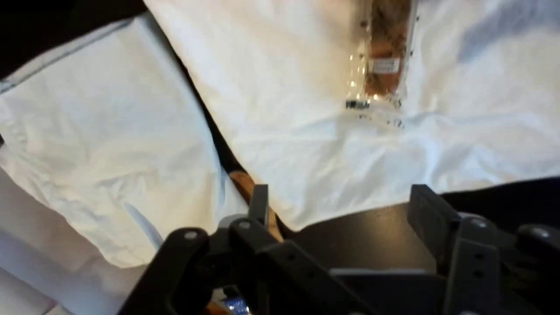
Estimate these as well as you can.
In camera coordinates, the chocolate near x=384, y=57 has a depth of 8.9 inches.
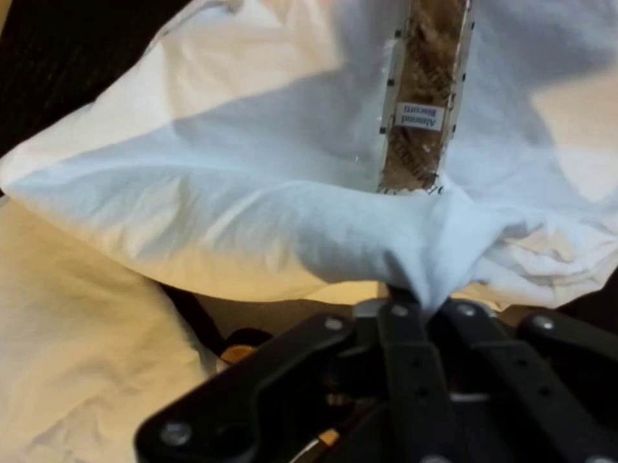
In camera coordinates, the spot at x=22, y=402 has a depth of 12.8 inches.
